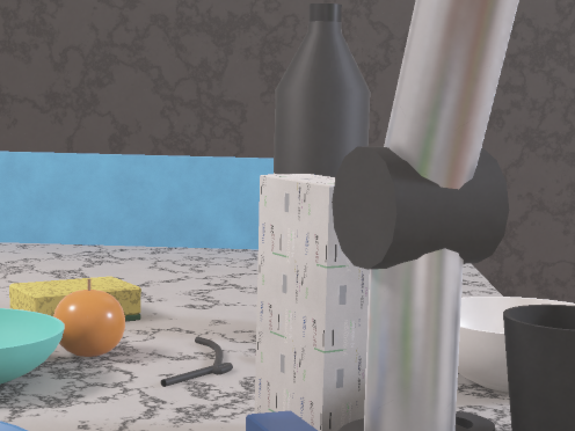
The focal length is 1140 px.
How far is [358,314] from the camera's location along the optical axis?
2.328 feet

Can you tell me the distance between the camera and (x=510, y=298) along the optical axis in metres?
1.001

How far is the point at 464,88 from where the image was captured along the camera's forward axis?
23.41 inches

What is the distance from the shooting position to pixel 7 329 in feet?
3.143

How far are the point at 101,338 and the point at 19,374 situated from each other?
107mm

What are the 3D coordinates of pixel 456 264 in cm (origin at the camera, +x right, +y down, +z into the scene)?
(9.4, 2.8, 63.5)

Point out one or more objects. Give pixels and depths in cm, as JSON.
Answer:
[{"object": "box", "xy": [308, 309], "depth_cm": 71.2}]

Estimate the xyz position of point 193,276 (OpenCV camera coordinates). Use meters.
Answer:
(-0.117, 0.075, 1.400)

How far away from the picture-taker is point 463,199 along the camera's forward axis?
2.039 ft

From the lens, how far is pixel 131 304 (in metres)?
1.125

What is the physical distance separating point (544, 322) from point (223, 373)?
0.294 m

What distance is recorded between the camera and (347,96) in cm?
102.2

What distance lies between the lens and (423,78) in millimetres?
598
